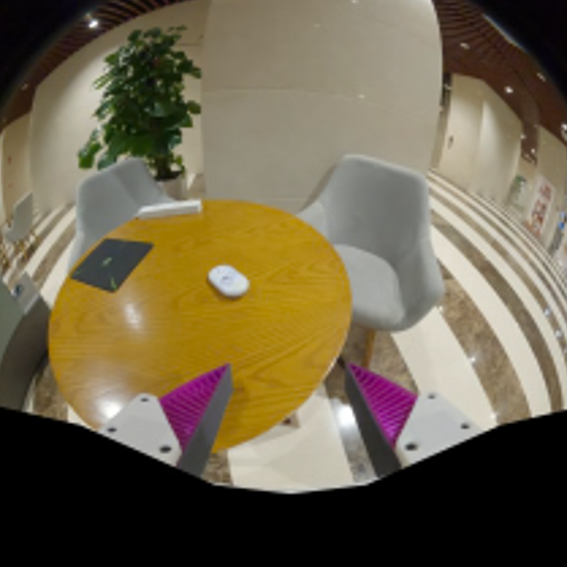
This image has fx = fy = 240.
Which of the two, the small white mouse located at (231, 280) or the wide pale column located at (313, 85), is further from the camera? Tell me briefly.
The wide pale column.
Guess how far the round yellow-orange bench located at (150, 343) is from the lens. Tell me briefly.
Close to 37.8 cm.
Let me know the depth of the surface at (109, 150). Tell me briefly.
Looks like 101.1 cm.
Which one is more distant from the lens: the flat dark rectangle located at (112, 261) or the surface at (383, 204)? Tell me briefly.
The surface at (383, 204) is more distant.
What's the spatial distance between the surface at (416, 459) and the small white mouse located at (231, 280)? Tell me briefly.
Around 45.1 cm, point to point.
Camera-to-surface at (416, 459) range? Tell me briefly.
I'd say 5.3 cm.
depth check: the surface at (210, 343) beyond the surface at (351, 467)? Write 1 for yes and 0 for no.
0
